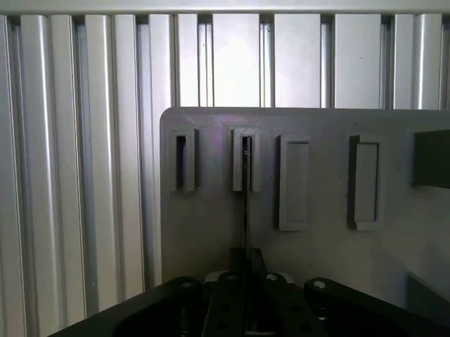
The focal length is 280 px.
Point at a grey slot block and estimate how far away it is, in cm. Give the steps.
Pixel: (294, 147)
Edge pixels: (293, 230), (294, 135)
Span in pixels = √((294 - 293)² + (230 - 135)²) = 95 px
True span ≈ 5.7 cm
Depth = focal length × true span / span in pixels = 280 × 5.7 / 95 = 16.8 cm
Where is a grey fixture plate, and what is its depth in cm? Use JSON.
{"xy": [200, 217], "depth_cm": 17.4}
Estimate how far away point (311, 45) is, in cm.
17.7
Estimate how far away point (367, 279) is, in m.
0.179
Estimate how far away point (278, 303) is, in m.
0.086
